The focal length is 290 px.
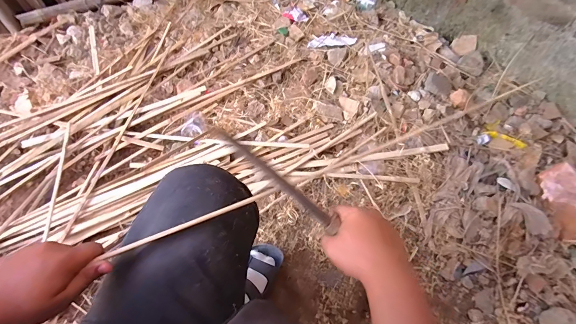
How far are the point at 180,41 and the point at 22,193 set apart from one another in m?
0.74

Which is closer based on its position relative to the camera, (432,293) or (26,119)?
(432,293)

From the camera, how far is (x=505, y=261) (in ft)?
2.62

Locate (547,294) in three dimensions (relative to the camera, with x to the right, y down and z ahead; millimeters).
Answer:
(663, 339, 752)

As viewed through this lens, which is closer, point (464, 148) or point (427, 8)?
point (464, 148)

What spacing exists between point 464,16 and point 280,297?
1.23 meters

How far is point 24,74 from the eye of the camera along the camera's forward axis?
1.05 m

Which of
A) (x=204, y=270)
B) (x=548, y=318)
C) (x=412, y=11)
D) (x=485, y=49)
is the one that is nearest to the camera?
(x=204, y=270)

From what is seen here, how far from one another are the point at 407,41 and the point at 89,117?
121.5 centimetres

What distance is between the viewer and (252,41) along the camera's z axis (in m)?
1.19

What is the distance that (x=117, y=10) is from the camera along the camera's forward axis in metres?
1.23

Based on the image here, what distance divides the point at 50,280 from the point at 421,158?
88.2 centimetres

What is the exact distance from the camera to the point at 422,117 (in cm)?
99.1

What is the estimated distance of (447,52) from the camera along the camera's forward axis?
1165 millimetres

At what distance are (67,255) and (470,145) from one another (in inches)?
41.05

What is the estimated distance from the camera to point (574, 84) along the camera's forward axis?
3.305 ft

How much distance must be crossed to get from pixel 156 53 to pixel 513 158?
4.257 ft

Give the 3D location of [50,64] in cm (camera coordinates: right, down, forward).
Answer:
(-87.4, -36.0, 108.4)

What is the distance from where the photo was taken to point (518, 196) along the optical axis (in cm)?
82.3

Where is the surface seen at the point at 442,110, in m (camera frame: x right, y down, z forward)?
(0.522, -0.175, 0.996)

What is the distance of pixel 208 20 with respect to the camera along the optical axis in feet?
4.09

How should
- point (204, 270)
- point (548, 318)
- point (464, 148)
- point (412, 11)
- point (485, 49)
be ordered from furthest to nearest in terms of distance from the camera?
1. point (412, 11)
2. point (485, 49)
3. point (464, 148)
4. point (548, 318)
5. point (204, 270)

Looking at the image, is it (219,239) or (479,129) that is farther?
(479,129)
